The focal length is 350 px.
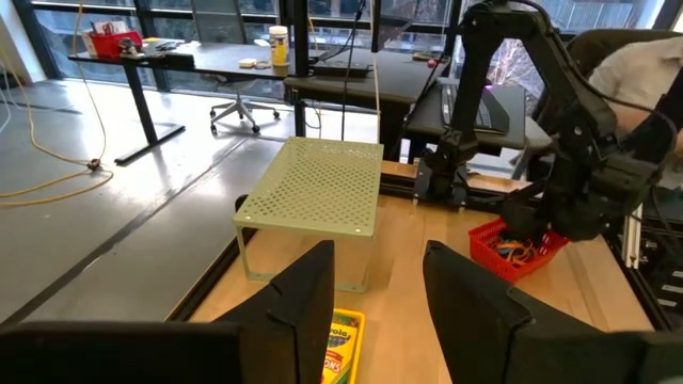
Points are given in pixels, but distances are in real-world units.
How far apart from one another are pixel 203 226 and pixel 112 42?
1.289 m

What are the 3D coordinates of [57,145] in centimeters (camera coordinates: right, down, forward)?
(-225.5, -39.7, 268.0)

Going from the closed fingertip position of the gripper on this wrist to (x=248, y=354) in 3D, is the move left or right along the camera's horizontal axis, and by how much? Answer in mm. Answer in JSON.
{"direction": "left", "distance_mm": 21}

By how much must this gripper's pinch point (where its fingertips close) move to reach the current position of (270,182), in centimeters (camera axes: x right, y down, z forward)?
(-13.2, -4.1, 45.9)

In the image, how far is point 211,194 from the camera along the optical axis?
2.203m

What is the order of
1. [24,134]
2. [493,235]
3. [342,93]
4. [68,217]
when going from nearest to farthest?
[493,235]
[342,93]
[68,217]
[24,134]

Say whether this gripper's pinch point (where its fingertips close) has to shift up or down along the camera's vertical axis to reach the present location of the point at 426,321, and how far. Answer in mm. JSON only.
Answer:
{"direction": "down", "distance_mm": 172}

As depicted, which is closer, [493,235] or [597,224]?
[597,224]

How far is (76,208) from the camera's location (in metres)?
2.046

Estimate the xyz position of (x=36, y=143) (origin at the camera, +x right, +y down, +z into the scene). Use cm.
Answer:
(-241.1, -41.3, 267.8)

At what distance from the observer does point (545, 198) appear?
0.568 metres

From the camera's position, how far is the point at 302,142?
0.692m

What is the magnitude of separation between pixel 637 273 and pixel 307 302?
2.532ft

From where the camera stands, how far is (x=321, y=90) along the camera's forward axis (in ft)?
3.519

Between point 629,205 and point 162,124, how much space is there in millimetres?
3321

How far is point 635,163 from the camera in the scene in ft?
1.469

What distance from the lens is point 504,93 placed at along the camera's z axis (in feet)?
3.815

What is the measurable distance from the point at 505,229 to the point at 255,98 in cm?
317.7

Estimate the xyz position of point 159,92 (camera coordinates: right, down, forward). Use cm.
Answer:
(-200.3, -112.4, 371.3)

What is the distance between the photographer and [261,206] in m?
0.516

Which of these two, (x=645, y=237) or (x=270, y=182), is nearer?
(x=270, y=182)

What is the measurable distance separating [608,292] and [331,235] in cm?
49.2

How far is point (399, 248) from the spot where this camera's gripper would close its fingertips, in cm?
56.7

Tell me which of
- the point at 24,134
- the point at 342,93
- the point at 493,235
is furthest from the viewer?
the point at 24,134

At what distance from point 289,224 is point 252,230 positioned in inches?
8.86

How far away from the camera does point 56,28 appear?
3552 mm

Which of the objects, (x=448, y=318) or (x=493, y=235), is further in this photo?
(x=493, y=235)
